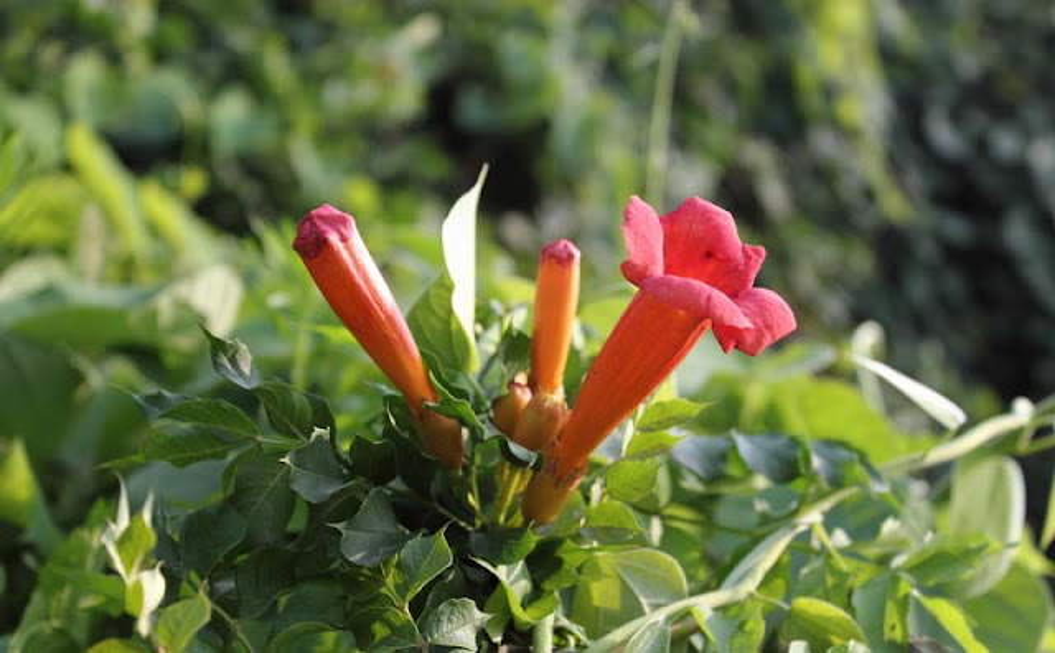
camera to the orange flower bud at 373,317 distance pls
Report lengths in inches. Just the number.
13.9
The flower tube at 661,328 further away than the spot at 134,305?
No
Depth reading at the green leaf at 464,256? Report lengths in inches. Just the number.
14.4
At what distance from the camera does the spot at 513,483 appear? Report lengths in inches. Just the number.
14.1
